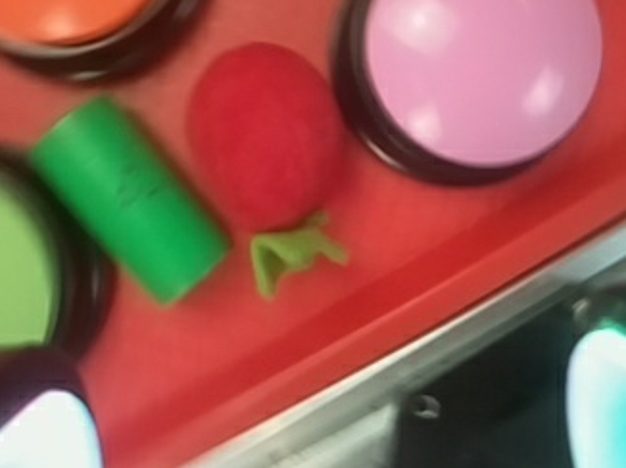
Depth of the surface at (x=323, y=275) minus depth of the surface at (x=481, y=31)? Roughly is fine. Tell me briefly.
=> By about 4 cm.
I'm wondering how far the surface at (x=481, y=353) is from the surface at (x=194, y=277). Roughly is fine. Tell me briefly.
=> Somewhere around 9 cm.
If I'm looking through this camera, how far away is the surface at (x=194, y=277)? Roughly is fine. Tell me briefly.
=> About 18 cm.
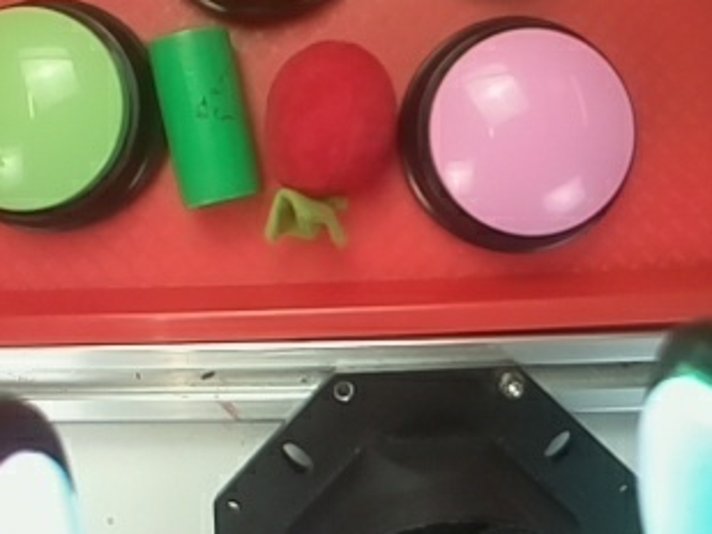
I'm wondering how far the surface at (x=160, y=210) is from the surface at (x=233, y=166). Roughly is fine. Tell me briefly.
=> Somewhere around 4 cm.
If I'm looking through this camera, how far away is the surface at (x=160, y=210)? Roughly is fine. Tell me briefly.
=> About 28 cm.
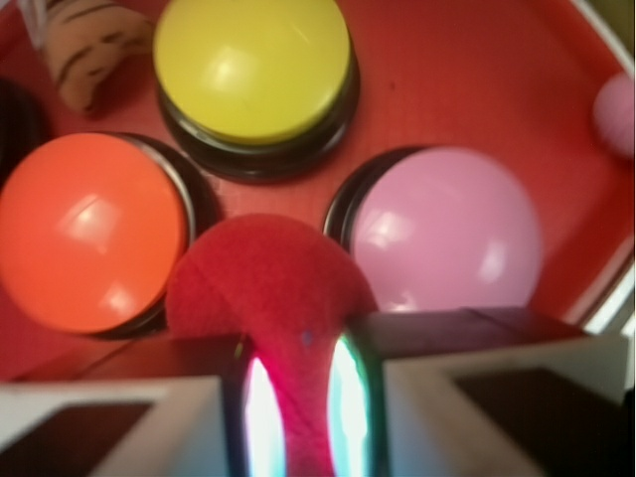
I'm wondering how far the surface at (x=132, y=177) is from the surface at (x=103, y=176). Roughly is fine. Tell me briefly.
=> Somewhere around 1 cm.
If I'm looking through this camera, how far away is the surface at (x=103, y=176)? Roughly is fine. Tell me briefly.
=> About 11 cm.
